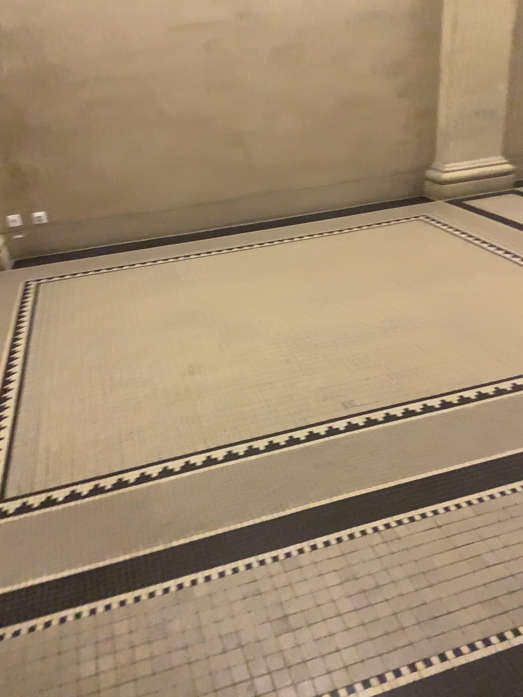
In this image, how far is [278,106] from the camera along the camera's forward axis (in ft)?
14.9

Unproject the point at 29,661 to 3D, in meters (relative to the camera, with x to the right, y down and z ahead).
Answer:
(-0.57, 0.80, 1.44)

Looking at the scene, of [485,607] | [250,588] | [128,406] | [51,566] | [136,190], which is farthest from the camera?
[136,190]

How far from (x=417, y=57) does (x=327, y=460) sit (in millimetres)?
4013

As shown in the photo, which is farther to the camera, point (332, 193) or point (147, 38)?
point (332, 193)

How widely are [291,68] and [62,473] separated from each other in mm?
3636

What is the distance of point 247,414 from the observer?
233 cm

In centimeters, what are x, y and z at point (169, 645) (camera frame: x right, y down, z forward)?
(-23, 76, 145)

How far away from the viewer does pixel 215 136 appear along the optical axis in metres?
4.51

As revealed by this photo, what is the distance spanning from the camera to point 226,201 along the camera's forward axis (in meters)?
4.75

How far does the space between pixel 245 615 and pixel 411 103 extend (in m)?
4.55

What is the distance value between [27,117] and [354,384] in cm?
317

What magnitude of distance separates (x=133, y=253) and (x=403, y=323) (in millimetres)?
2306

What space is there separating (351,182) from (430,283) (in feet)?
6.28

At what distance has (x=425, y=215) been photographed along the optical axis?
15.3 feet

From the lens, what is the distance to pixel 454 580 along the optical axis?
155 cm

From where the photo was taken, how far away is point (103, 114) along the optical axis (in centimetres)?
423

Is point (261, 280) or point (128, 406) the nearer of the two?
point (128, 406)

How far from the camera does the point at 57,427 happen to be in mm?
2355

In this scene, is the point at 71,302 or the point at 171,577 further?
the point at 71,302

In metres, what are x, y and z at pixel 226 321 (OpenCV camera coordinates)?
(-0.19, -0.11, 3.14)

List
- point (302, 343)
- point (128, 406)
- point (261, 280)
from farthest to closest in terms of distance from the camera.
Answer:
point (261, 280), point (302, 343), point (128, 406)

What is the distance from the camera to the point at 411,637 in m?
1.41
